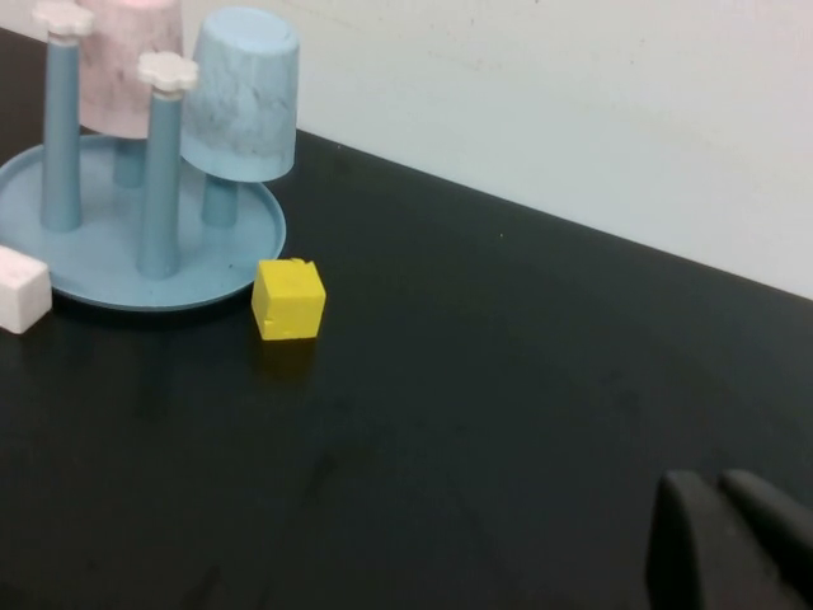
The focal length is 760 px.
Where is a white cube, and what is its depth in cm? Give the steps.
Pixel: (23, 273)
Endpoints: (26, 256), (26, 329)
Apparent size = 329 - 256 = 73 px
True size ≈ 3.2 cm
Distance from the camera = focal length · true size / apparent size = 760 · 3.2 / 73 = 33.3 cm
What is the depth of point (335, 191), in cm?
48.9
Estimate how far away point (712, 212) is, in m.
0.517
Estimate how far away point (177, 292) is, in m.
0.378
